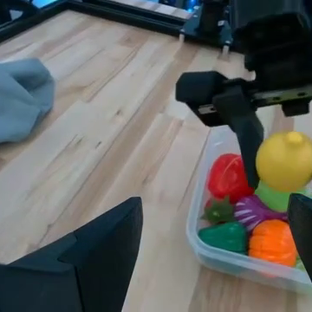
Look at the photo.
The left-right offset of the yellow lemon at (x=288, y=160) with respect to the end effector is 6cm right.
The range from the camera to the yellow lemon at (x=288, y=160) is 20cm.
